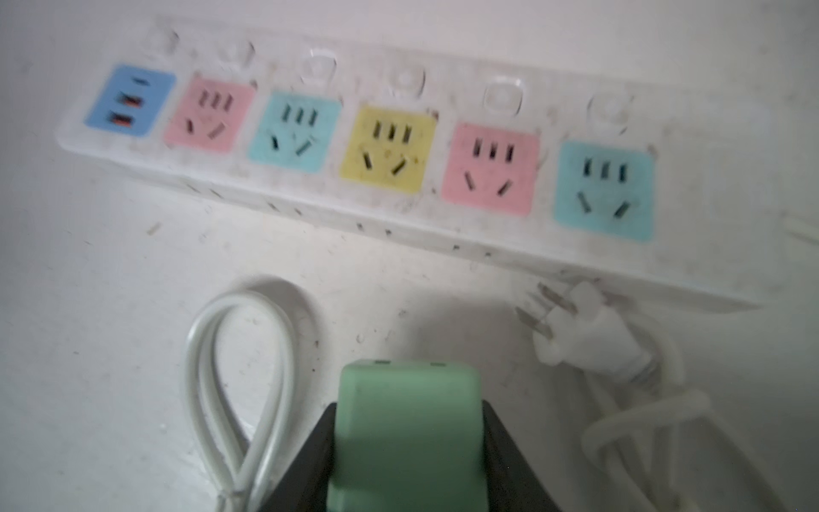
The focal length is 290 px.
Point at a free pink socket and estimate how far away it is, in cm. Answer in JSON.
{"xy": [490, 175], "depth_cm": 11.1}
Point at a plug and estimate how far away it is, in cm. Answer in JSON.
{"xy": [581, 335], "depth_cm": 9.9}
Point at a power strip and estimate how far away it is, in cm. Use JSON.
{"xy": [559, 175], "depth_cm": 10.9}
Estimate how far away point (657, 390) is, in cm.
9.8
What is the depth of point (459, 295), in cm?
13.1
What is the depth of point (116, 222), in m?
0.15
